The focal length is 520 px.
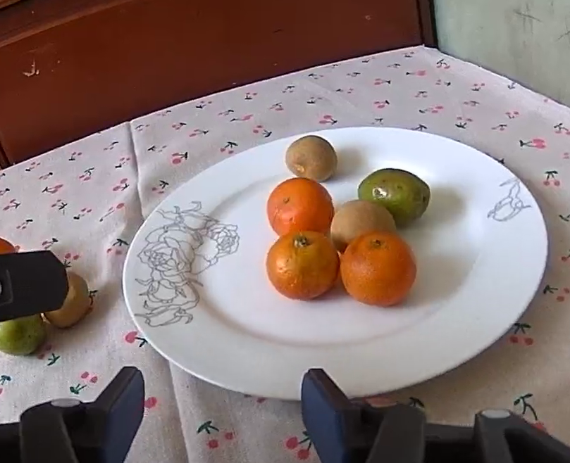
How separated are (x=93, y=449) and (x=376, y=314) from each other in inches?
5.74

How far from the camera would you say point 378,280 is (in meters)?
0.204

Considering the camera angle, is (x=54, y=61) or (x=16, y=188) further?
(x=54, y=61)

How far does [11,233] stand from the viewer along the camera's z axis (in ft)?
1.088

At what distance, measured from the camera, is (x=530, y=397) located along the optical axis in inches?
6.63

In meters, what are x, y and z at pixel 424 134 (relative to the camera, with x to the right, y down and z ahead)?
(0.085, -0.059, 0.307)

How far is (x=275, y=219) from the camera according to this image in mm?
258

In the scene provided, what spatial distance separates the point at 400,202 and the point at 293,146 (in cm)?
8.4

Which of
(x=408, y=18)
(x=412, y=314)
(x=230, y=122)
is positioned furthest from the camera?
(x=408, y=18)

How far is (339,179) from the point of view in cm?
30.3

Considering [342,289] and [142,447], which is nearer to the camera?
[142,447]

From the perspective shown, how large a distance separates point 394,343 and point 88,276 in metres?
0.171

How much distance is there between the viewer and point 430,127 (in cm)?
34.3

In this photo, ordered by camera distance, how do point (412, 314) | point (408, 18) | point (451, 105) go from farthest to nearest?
1. point (408, 18)
2. point (451, 105)
3. point (412, 314)

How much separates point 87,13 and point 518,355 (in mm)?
417

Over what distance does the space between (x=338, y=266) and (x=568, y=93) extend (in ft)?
0.767

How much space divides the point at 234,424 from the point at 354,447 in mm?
105

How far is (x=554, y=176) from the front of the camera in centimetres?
26.9

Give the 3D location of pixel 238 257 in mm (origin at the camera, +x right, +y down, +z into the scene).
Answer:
(-23, 13, 260)

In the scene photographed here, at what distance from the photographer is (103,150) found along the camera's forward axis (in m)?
0.405

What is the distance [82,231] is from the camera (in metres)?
0.314

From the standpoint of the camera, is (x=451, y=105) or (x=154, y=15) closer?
(x=451, y=105)

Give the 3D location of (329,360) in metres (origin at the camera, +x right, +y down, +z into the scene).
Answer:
(0.017, 0.048, 0.191)
